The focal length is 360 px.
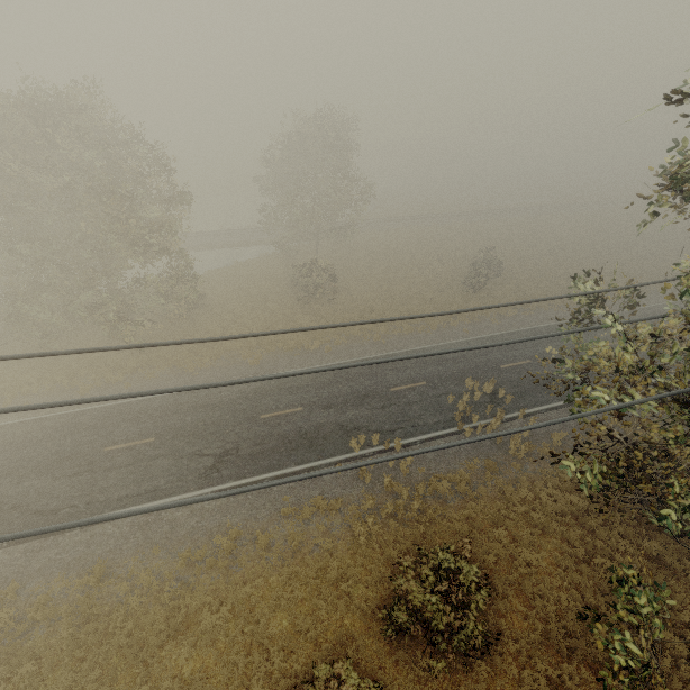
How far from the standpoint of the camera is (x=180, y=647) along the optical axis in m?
11.3

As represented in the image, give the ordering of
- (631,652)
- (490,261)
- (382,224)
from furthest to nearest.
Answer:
(382,224) → (490,261) → (631,652)

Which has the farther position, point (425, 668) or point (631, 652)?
point (425, 668)

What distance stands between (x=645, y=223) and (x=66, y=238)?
1021 inches

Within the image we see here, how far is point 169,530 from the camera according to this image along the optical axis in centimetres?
1417

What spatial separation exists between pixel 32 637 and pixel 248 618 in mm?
6774

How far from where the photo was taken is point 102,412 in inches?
761

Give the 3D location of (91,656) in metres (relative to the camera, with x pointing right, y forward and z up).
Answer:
(-7.63, 10.87, -9.39)

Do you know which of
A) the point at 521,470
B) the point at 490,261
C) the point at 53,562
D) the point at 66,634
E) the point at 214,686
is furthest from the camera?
the point at 490,261

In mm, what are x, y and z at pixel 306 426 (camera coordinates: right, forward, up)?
(-1973, 18402, -4147)

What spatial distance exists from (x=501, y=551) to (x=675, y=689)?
202 inches

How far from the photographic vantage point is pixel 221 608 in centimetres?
1170

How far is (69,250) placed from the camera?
21838 millimetres

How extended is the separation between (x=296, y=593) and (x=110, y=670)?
18.8 feet

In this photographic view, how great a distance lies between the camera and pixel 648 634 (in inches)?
303

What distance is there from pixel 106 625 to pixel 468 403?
17.6m

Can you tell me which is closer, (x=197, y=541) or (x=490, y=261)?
(x=197, y=541)

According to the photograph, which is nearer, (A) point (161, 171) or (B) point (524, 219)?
(A) point (161, 171)

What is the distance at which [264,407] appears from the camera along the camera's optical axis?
770 inches

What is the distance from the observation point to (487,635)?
10.6 metres

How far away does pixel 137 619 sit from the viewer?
11.9m
